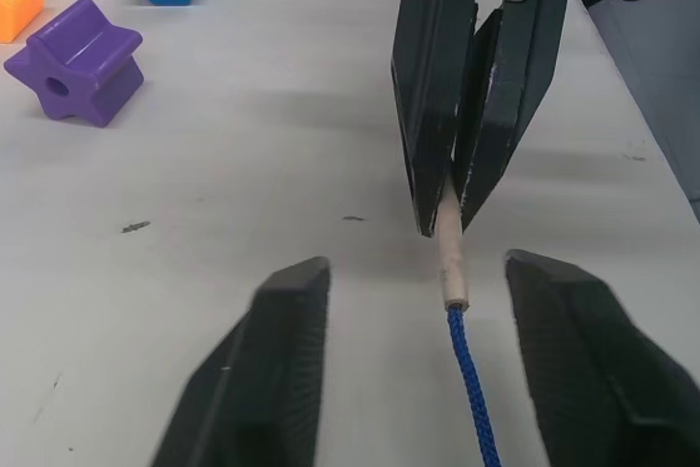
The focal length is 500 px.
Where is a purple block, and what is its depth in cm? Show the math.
Location: (78, 63)
Edges: (42, 109), (117, 26)
Span in pixels = √((117 − 42)² + (109 − 26)²) = 112 px
Actual span ≈ 3.8 cm
Depth = focal length × actual span ÷ span in pixels = 500 × 3.8 ÷ 112 = 17.0 cm
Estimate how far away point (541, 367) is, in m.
0.08
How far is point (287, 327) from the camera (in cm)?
7.1
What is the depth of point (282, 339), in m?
0.07
